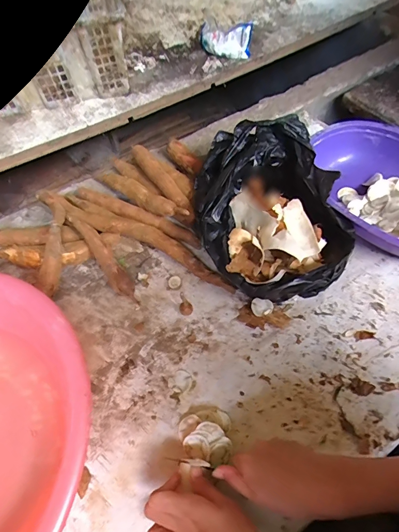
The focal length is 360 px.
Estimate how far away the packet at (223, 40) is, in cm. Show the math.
Edge pixels: (200, 40), (250, 40)
Physical span ≈ 11.8 cm
Apparent span = 250 − 200 = 50 px
Depth = focal length × physical span / apparent span = 360 × 11.8 / 50 = 85.0 cm
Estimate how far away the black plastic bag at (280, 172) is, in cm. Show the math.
Edge pixels: (279, 117), (279, 303)
Physical span ≈ 28.2 cm
Apparent span = 303 − 117 = 186 px
Depth = focal length × physical span / apparent span = 360 × 28.2 / 186 = 54.6 cm
